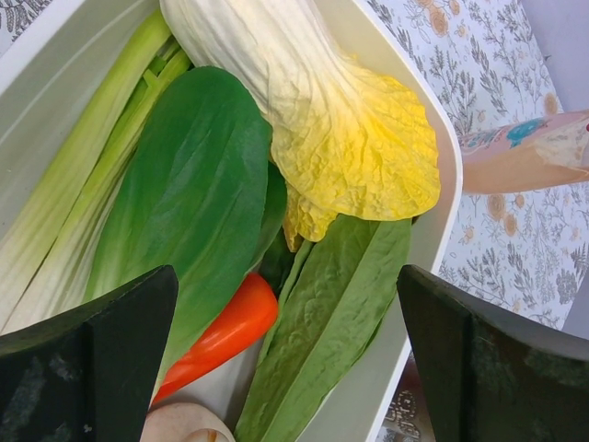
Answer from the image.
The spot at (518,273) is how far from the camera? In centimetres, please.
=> 51.4
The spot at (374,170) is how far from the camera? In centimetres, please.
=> 24.8
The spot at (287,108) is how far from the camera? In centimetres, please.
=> 23.2
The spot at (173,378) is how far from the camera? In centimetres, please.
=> 23.3
